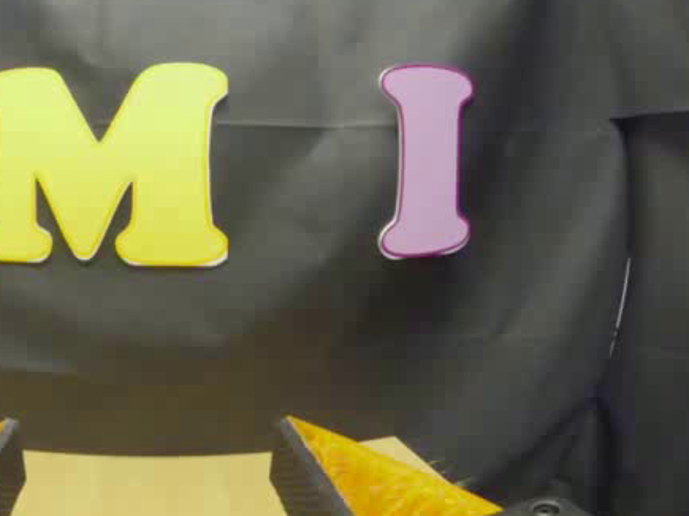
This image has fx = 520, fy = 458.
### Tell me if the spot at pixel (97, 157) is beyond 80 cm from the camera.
nope

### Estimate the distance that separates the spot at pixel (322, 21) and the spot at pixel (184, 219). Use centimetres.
39.9

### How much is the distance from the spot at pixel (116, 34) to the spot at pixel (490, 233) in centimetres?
65.5

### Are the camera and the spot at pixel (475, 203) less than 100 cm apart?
yep

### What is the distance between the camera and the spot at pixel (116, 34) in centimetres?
59.3

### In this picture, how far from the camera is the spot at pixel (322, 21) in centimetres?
70.0

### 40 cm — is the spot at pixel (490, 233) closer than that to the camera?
nope

